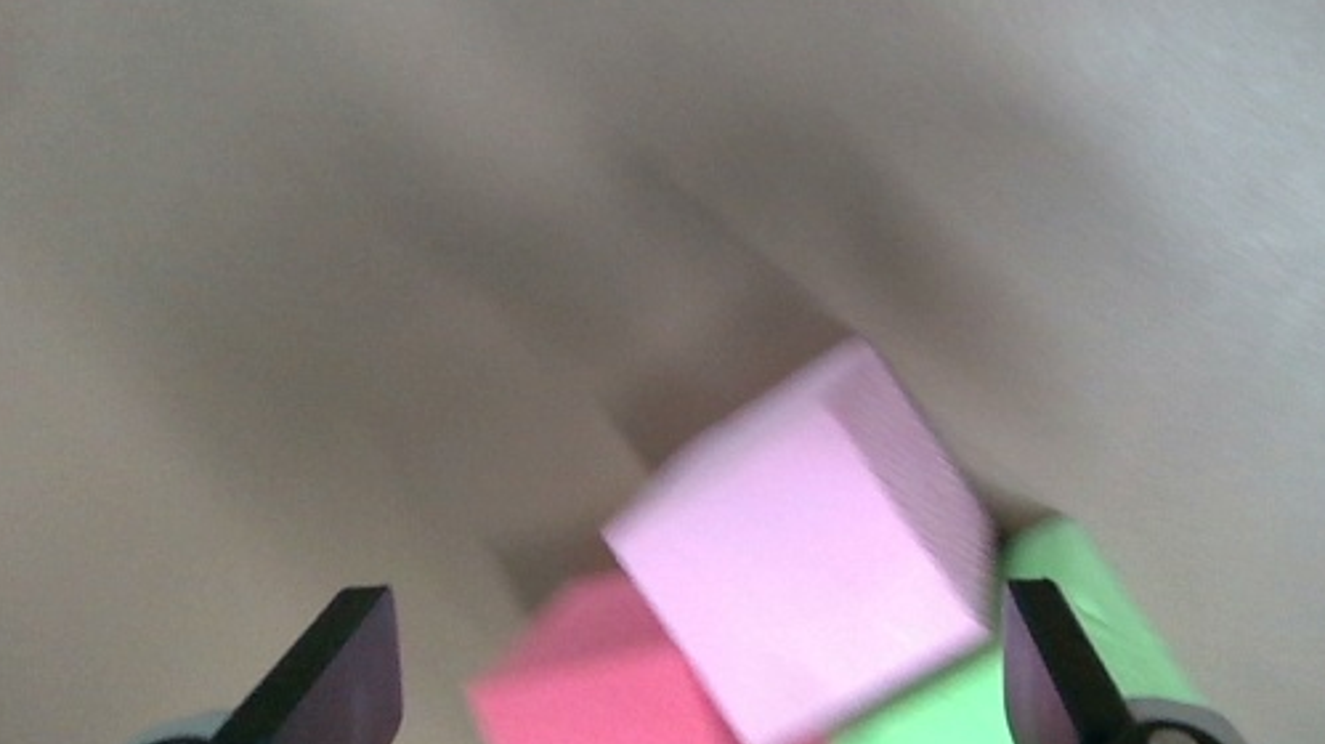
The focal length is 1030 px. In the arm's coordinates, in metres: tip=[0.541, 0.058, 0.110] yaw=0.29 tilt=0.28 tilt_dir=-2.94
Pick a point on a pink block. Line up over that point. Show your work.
Pink block: pixel (808, 551)
Going straight down, the gripper lands at: (785, 491)
Error right in the picture ~ 0.005 m
Error up in the picture ~ -0.013 m
Picture right, in the arm's axes = (cos(yaw), sin(yaw)) = (cos(0.29), sin(0.29)) = (0.958, 0.286)
Picture up, in the arm's axes = (-sin(yaw), cos(yaw)) = (-0.286, 0.958)
Move = error right * picture right + error up * picture up = 0.005 * (0.958, 0.286) + (-0.013) * (-0.286, 0.958) = (0.009, -0.011) m
Target = tip + move = (0.541, 0.058) + (0.009, -0.011) = (0.550, 0.047) m
Distance to move = sqrt(0.009**2 + (-0.011)**2) = 0.014 m
Lined up before the move (within 0.02 m)? 0.014 < 0.02, so yes
